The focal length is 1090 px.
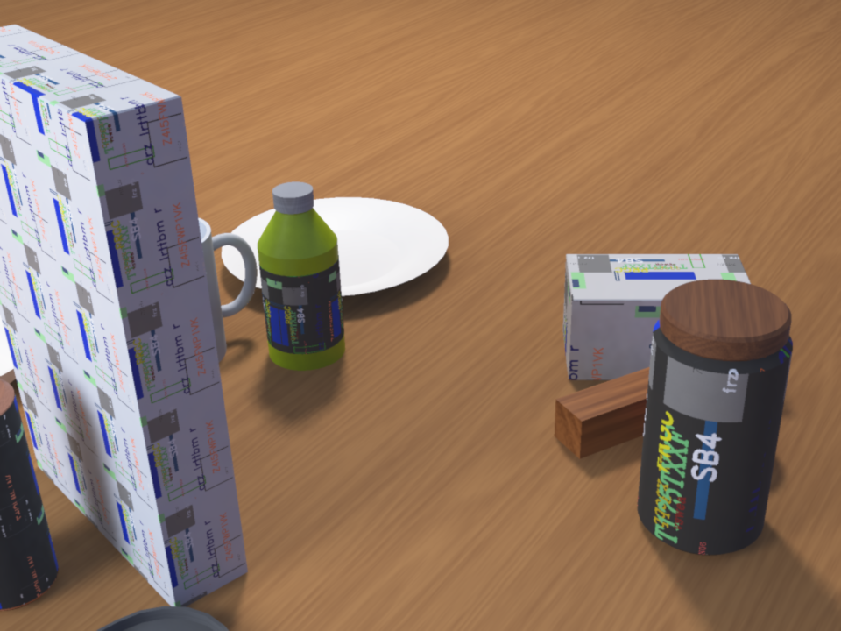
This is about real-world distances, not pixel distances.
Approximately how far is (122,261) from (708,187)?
77.0 centimetres

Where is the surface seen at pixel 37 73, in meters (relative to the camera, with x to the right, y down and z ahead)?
(-0.192, -0.121, 0.546)

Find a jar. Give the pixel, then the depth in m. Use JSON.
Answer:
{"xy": [713, 414], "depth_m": 0.600}

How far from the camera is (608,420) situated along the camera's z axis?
739 millimetres

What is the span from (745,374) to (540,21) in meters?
1.25

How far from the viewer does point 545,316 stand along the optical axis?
91.2 cm

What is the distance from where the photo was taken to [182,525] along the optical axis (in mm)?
605

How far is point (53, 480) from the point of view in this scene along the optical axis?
73.4cm

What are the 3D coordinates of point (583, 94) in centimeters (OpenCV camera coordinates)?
(21.2, -28.7, 141.4)

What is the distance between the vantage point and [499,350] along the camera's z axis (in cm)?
86.8

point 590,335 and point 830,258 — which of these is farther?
point 830,258

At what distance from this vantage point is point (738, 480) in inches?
24.49

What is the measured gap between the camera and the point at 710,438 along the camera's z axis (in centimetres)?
60.8

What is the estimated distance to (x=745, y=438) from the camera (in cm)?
60.8

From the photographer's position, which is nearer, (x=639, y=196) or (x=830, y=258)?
(x=830, y=258)

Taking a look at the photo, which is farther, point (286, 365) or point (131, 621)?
point (286, 365)

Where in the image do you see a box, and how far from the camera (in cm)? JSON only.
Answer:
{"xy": [115, 312], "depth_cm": 53.4}

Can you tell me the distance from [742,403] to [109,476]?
0.36 metres

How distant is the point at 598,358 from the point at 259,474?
265 millimetres
